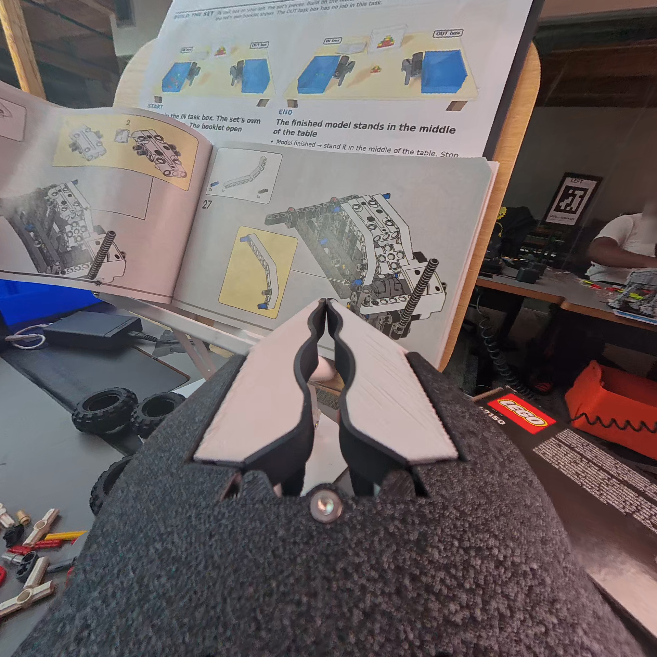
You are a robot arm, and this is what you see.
Input: Looking at this photo, is the surface at (260, 391) farther from the camera than the surface at (373, 155)?
Output: No
Input: Distance of the surface at (646, 25) from the lens (m)?
Output: 2.12 m
Input: How far is the surface at (82, 4) away from the surface at (605, 33) (m)?
Output: 6.44 m
Input: how far away is the surface at (603, 63) from the camera in this shot
(in m)
Output: 2.35 m
Input: What depth does the camera see the surface at (29, 54) at (m)?
Output: 3.52 m
Input: Which is closer to the camera if you compare the surface at (82, 4) and the surface at (605, 33)?
Output: The surface at (605, 33)
Input: What's the spatial distance between the surface at (646, 25) and the surface at (603, 63) (m)?
Output: 0.26 m
Input: What is the distance between the surface at (29, 54) and the surface at (260, 391), measured point to point (m)?
Output: 6.22 m
